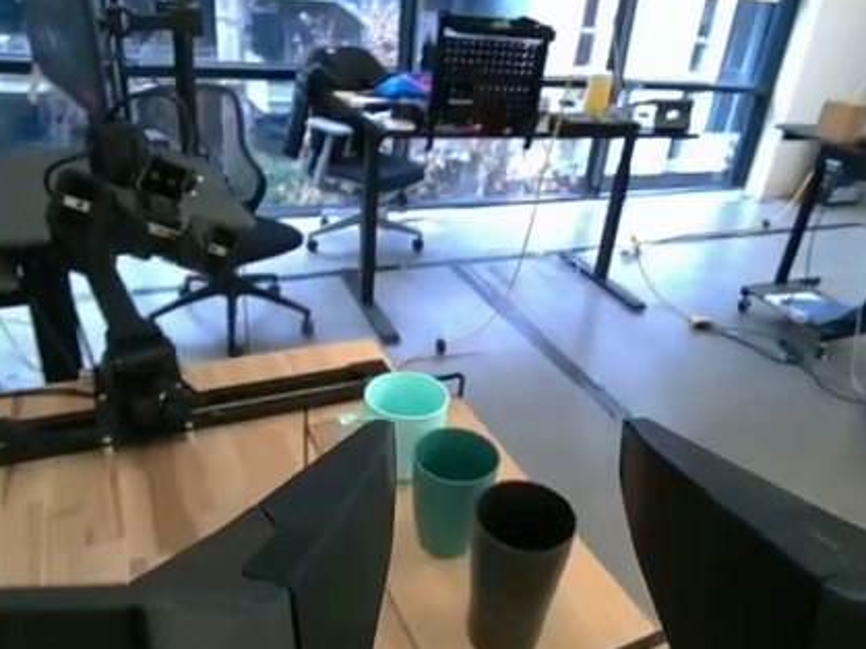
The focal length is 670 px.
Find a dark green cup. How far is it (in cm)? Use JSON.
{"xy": [451, 461], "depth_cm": 63.5}
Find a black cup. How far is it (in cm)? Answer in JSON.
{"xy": [526, 526], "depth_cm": 54.2}
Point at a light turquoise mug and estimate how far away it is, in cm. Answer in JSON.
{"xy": [406, 395], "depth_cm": 72.5}
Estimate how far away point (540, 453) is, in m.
2.386
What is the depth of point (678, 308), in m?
3.630
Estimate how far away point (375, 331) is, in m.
3.044
